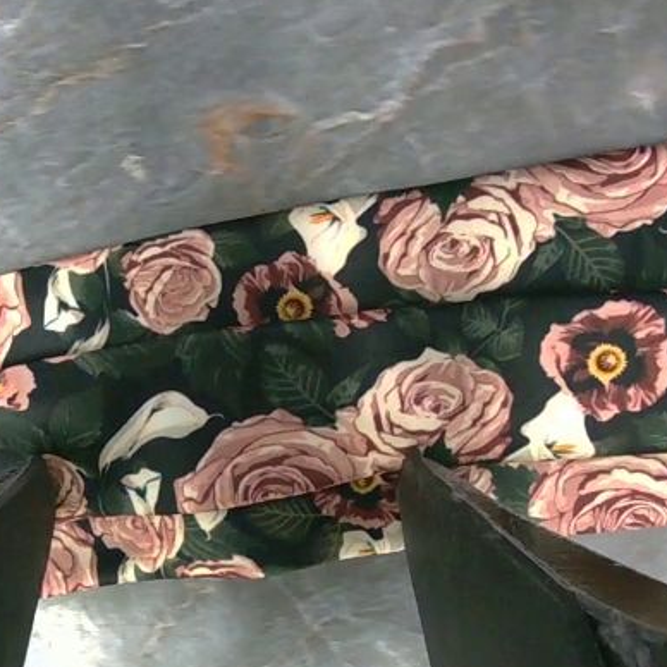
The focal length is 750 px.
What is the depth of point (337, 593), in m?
0.158
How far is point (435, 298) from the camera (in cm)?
14.6
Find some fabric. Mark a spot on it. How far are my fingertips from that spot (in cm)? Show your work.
Where the fingertips would meet: pixel (225, 476), depth ≈ 15.0 cm
Fabric: pixel (554, 322), depth ≈ 14.2 cm
Forward = object depth - fingertip depth = 14.2 - 15.0 = -0.8 cm
Right of the fingertips ≈ 6.3 cm
Down from the fingertips ≈ -3.0 cm
Distance = sqrt(forward^2 + right^2 + down^2) = sqrt((-0.8)^2 + 6.3^2 + (-3.0)^2) = 7.0 cm
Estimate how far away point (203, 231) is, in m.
0.148
